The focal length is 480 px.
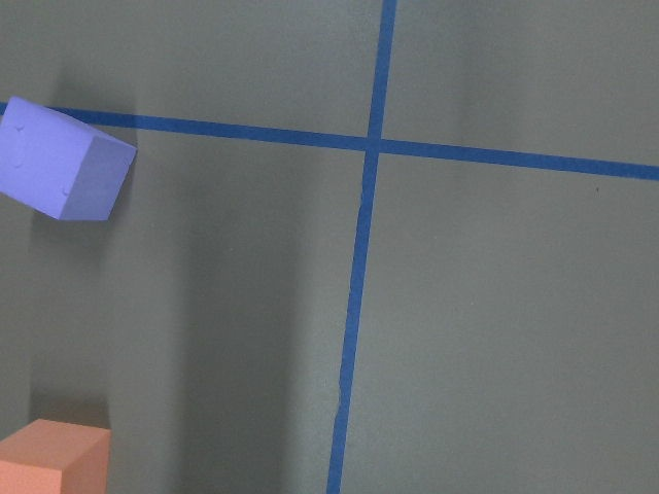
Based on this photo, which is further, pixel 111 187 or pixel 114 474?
pixel 114 474

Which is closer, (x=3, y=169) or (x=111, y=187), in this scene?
(x=3, y=169)

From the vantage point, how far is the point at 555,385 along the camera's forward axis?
1.154 feet

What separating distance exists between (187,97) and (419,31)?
178 millimetres

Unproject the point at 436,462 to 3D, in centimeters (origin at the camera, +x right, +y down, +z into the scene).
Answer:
(8.0, 16.5, 35.9)

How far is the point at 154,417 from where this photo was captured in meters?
0.369

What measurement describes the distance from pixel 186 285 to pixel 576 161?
30.2 centimetres

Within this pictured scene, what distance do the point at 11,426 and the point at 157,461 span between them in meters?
0.121

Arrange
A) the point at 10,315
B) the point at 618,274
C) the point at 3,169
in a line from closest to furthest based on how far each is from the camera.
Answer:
the point at 3,169 → the point at 618,274 → the point at 10,315

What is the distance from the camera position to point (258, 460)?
1.202 feet

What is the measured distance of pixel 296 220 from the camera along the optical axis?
35.7 centimetres

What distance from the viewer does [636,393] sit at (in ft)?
1.144

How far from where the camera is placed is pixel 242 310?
0.362 m

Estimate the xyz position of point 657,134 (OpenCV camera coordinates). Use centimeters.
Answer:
(23.6, -8.0, 34.0)

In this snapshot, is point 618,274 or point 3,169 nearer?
point 3,169

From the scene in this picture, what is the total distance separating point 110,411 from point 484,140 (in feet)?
1.155

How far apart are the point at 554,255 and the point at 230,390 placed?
10.36 inches

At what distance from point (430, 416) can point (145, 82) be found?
1.086 feet

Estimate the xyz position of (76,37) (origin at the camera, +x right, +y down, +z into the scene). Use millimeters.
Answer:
(-192, -158, 360)

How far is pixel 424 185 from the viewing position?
0.350m

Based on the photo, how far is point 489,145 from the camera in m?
0.347

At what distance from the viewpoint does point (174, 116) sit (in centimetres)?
35.8

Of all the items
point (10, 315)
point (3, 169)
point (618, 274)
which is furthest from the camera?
point (10, 315)
